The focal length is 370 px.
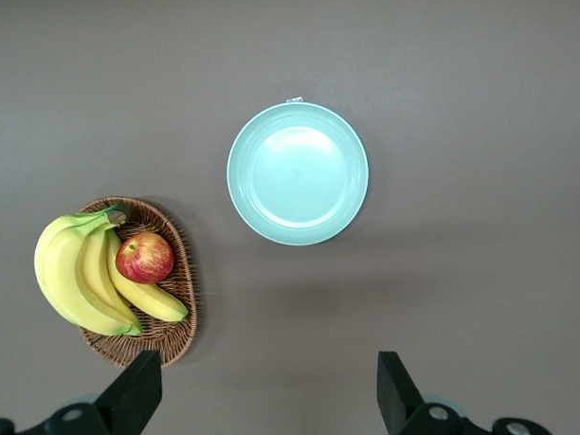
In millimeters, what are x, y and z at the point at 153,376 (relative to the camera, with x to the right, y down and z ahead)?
(-53, 62, 143)

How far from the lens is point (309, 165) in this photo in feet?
1.73

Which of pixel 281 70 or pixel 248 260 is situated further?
pixel 248 260

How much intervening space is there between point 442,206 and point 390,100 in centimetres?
16.4

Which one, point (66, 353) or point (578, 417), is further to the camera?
point (66, 353)

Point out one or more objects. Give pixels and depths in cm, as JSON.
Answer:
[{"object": "apple", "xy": [146, 258], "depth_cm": 50.8}, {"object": "woven wicker basket", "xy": [182, 335], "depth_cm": 57.2}, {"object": "plate", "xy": [298, 173], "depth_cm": 52.9}]

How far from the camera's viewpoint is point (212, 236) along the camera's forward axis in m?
0.57

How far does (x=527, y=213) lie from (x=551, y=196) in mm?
37

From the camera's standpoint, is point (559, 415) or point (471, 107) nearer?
point (471, 107)

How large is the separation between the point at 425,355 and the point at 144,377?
512 mm

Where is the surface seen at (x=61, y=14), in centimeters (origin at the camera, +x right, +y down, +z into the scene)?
(-33.9, -30.0, 54.6)

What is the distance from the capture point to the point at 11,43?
1.844ft

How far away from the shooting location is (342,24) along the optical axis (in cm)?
49.7

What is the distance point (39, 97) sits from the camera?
56.9cm

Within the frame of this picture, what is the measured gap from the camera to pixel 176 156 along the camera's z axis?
21.84 inches

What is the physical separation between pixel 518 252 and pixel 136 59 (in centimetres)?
61.7

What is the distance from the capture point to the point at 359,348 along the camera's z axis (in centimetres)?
56.1

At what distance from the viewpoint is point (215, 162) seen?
0.55 m
